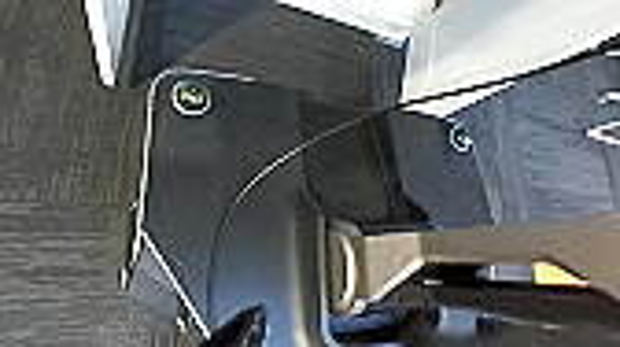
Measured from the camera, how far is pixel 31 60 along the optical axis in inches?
25.03

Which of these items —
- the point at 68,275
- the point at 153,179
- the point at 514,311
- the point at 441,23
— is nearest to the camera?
the point at 514,311

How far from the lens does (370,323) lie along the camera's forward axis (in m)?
0.508

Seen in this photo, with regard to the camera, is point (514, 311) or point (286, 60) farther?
point (286, 60)

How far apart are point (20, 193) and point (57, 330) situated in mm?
251

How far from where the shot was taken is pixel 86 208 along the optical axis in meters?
0.627

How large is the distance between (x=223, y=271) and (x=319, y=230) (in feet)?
0.436

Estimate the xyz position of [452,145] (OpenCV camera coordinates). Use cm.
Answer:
(30.4, -7.7, 68.5)

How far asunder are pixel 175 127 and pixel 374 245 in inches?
11.93

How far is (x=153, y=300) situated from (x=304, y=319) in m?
0.205

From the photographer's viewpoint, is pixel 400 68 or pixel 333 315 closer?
pixel 333 315

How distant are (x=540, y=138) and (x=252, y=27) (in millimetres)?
1169

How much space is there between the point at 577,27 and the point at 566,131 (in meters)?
1.062

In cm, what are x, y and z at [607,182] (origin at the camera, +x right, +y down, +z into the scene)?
(132.5, -0.1, 144.2)

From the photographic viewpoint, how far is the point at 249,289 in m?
0.417

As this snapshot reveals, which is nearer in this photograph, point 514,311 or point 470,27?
point 514,311

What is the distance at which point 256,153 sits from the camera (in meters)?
0.490

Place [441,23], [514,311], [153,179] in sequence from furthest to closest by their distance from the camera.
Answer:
[441,23]
[153,179]
[514,311]

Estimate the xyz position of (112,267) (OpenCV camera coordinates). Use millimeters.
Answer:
(-366, 161, 624)

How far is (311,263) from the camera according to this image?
0.444 metres

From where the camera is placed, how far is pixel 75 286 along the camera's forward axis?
595 millimetres

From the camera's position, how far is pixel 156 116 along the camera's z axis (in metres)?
0.443

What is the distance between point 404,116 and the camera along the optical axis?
660mm
